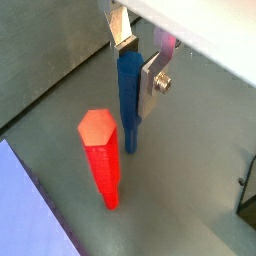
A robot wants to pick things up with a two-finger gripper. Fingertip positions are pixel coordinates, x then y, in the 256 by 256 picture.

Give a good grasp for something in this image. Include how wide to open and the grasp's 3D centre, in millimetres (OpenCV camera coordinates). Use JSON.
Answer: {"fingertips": [[73, 172], [132, 150]], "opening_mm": 44, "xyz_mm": [-15, 18, 115]}

